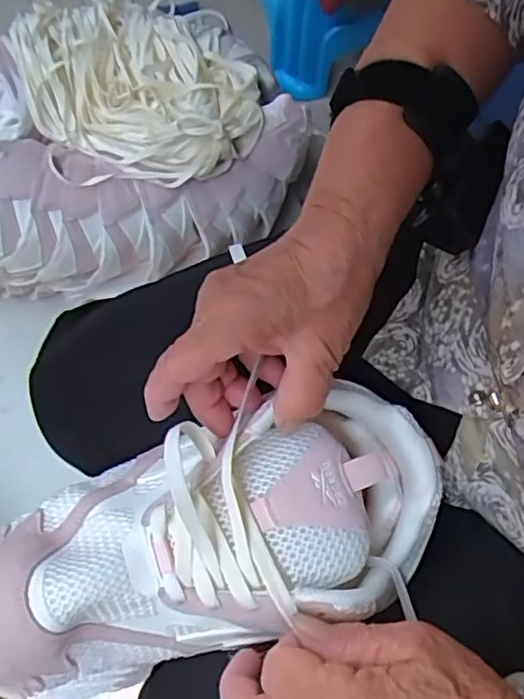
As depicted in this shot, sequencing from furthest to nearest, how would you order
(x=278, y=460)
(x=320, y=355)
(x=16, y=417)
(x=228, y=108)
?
(x=16, y=417) → (x=228, y=108) → (x=278, y=460) → (x=320, y=355)

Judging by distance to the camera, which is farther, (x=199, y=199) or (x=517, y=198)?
(x=199, y=199)

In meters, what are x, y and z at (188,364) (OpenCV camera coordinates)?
(-0.033, 0.007, 0.287)

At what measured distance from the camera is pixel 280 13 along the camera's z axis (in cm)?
81.6

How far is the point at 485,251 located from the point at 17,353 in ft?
2.133

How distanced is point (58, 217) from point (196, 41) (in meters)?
0.256

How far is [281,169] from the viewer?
71.0cm

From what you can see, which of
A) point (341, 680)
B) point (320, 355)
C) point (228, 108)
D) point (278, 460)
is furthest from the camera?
point (228, 108)

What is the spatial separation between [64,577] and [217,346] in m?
0.133

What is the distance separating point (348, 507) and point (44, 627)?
0.498ft

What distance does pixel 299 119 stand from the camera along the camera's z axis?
69.6cm

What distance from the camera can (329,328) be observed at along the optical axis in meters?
0.281

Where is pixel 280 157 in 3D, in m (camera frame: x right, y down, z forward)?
(0.021, -0.212, 0.700)

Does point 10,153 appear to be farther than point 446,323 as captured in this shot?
Yes

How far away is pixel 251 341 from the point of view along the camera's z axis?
0.281 metres

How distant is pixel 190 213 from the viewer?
2.293ft

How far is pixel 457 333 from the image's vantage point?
32.8cm

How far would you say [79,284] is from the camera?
74.5 cm

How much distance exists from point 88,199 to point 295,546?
1.642 ft

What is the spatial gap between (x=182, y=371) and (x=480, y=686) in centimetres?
17.8

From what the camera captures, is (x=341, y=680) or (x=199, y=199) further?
(x=199, y=199)

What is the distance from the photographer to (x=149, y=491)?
1.088 feet

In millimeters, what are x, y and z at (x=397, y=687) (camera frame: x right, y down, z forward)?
(52, 129, 233)
